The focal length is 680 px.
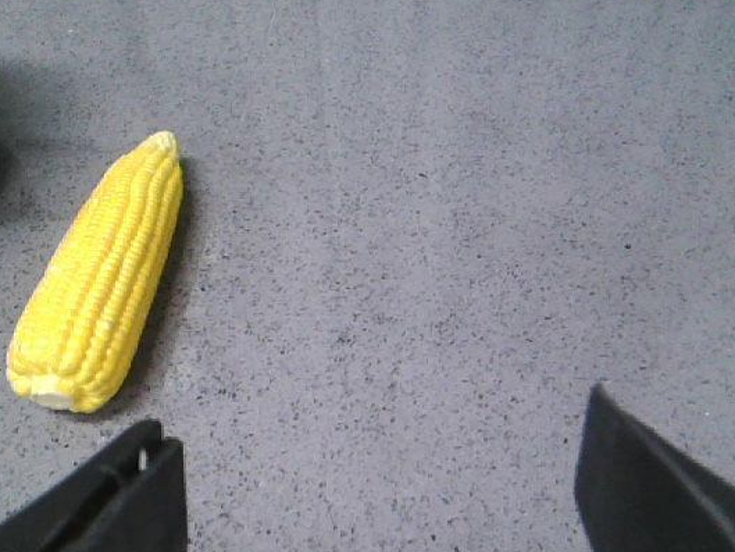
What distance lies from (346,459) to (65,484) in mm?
217

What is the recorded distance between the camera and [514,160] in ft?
1.42

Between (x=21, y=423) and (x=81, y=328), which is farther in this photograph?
(x=21, y=423)

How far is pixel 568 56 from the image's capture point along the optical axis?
51.3 centimetres

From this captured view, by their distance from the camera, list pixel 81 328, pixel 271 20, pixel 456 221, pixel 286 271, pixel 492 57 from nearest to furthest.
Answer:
1. pixel 81 328
2. pixel 286 271
3. pixel 456 221
4. pixel 492 57
5. pixel 271 20

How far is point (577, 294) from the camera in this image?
360 millimetres

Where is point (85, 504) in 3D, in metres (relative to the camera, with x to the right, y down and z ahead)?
(-0.035, 0.028, 0.085)

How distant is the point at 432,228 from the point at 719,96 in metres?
0.24

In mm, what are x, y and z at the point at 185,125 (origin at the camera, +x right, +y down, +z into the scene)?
(-122, -101, 460)

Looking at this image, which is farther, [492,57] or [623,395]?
[492,57]

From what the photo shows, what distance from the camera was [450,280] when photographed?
0.37 metres

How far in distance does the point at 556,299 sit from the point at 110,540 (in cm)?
30.1

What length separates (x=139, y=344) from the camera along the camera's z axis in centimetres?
34.3

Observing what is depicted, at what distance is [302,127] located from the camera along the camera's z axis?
1.502ft

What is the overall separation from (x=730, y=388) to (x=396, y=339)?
0.16 metres

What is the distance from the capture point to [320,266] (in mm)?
375

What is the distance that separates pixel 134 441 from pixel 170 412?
0.737 ft

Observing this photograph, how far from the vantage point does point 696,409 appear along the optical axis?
1.032 feet

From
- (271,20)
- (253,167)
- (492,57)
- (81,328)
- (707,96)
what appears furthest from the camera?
(271,20)

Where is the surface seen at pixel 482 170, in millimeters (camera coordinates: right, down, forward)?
(72, -66, 427)

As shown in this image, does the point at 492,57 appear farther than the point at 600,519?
Yes

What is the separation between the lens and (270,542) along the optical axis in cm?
27.6

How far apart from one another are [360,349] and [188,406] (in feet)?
0.28
